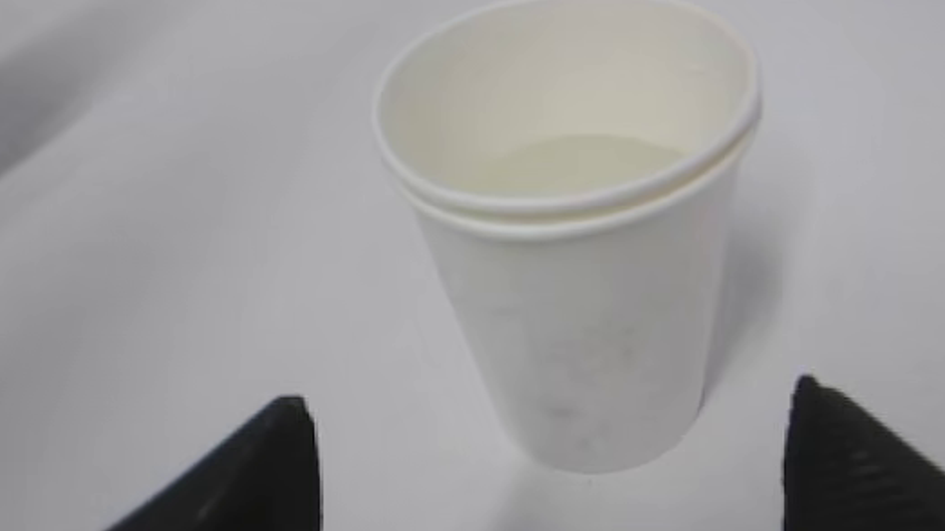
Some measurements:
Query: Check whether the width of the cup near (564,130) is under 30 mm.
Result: no
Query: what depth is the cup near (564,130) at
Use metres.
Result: approx. 0.200 m
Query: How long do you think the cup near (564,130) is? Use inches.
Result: approx. 3.8 in
